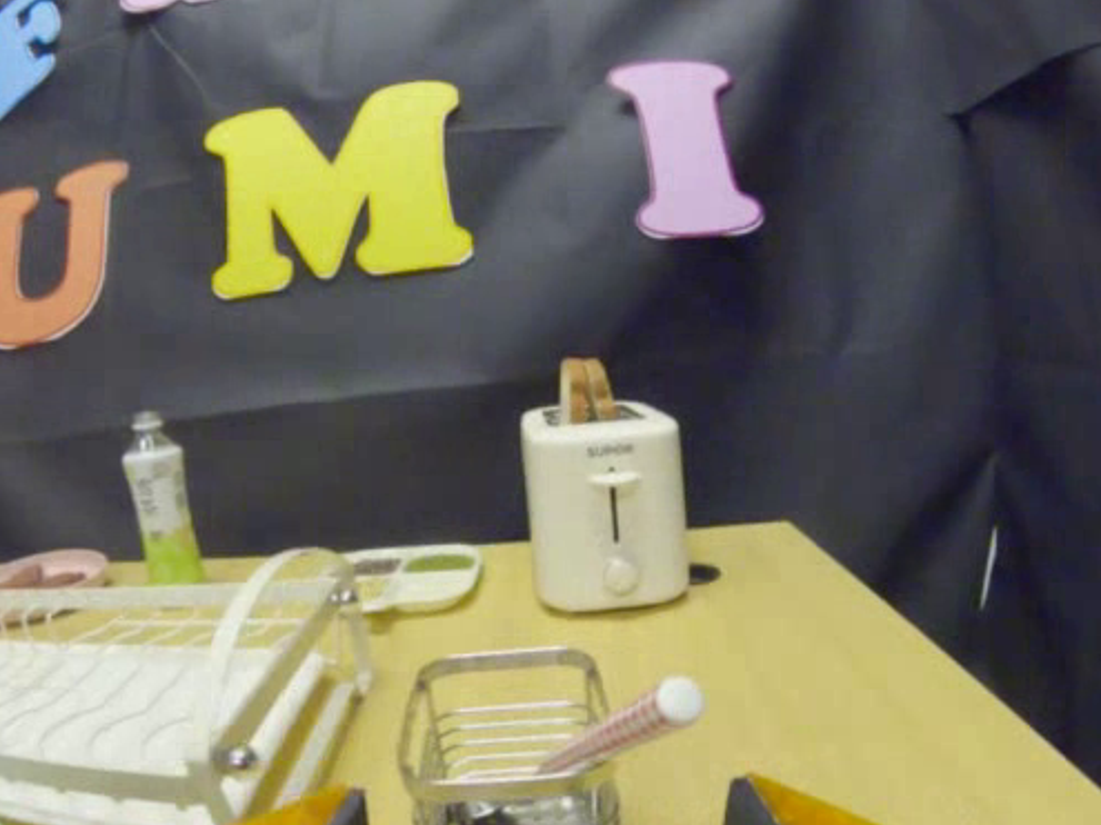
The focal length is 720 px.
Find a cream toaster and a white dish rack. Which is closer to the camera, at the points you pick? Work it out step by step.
Cream toaster: at (594, 463), depth ≈ 48.5 cm
White dish rack: at (101, 730), depth ≈ 37.6 cm
Compare the depths: 37.6 < 48.5
Closer: white dish rack
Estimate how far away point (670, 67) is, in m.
0.724
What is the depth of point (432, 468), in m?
0.835
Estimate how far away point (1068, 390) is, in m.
0.640
